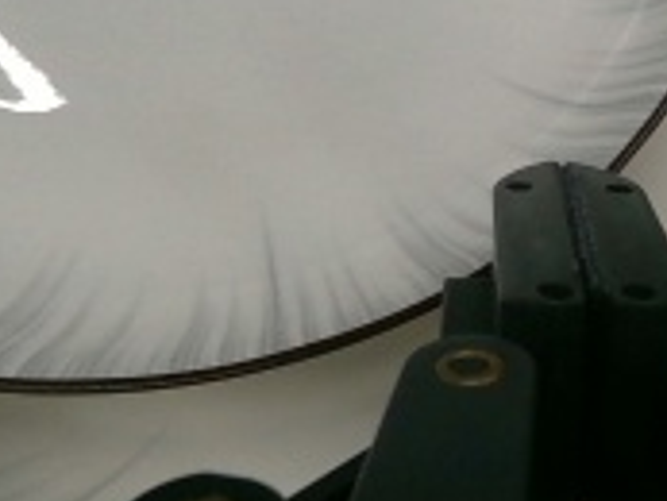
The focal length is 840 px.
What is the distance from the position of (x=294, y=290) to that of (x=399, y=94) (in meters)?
0.045

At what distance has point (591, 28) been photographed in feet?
0.477

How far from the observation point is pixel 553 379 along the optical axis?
7.3cm

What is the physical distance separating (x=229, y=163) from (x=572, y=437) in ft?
0.293

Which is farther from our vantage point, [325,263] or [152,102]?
[152,102]

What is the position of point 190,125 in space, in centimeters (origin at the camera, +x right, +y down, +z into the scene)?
(-2.4, -2.2, 15.5)

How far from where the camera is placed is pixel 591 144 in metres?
0.130

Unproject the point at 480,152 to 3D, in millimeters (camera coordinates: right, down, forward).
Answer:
(25, -17, 139)

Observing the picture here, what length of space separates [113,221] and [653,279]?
0.314ft

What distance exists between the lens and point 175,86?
0.160 metres

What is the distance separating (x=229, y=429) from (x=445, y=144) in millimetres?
59

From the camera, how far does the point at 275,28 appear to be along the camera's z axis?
165 millimetres

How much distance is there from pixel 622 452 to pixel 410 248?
61 mm

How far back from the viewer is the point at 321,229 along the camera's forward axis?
13.6cm

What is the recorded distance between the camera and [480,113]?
145 mm

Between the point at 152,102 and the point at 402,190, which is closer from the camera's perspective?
the point at 402,190

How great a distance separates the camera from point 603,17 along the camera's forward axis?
14.5 centimetres

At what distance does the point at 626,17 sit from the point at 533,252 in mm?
79

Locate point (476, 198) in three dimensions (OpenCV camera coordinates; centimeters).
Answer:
(2.3, -0.8, 13.3)

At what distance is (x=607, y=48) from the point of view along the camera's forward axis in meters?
0.141
